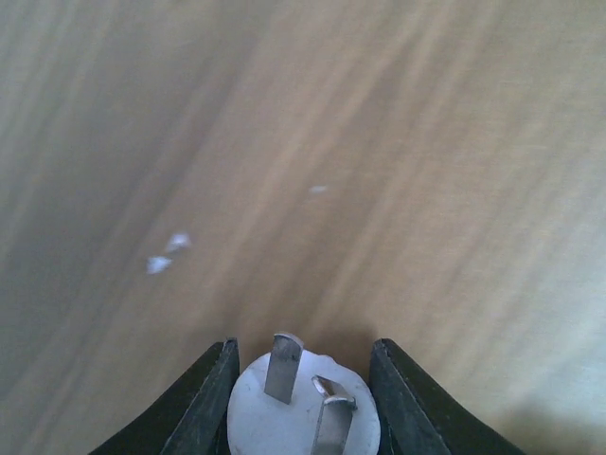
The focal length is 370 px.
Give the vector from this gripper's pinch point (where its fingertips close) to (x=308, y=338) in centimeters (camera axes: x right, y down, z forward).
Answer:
(0.1, -0.5, 0.6)

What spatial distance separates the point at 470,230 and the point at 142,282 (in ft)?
0.308

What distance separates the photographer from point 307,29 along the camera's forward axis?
104 millimetres

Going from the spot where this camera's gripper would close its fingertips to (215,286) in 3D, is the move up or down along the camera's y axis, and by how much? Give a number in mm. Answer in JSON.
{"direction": "up", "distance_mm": 18}

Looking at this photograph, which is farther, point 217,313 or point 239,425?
point 217,313

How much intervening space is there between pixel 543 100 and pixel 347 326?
76 mm

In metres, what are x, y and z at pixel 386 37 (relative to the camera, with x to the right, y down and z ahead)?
(0.023, -0.053, 0.100)

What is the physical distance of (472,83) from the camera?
95 mm

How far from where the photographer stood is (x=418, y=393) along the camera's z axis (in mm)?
69

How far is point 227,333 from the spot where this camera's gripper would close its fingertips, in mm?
25

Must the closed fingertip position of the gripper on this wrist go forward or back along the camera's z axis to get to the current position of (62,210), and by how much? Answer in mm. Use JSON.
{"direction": "forward", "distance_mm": 23}

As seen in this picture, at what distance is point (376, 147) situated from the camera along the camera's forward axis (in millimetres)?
100

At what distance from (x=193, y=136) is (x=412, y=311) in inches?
3.12

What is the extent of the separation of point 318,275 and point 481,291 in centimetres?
4.2

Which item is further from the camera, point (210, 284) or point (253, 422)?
point (210, 284)

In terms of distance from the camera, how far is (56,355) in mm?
117

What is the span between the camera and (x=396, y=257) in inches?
3.85

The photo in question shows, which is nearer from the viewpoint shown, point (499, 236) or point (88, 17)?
point (499, 236)

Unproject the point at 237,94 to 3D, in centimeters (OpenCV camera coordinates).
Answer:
(-1.9, -4.0, 10.8)

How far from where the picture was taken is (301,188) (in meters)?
0.103

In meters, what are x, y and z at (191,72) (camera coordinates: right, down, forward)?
(-0.033, -0.048, 0.111)

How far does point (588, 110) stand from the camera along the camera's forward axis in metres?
0.090

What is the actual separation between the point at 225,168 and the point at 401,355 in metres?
0.069

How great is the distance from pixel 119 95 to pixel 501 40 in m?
0.111

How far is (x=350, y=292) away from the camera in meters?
0.100
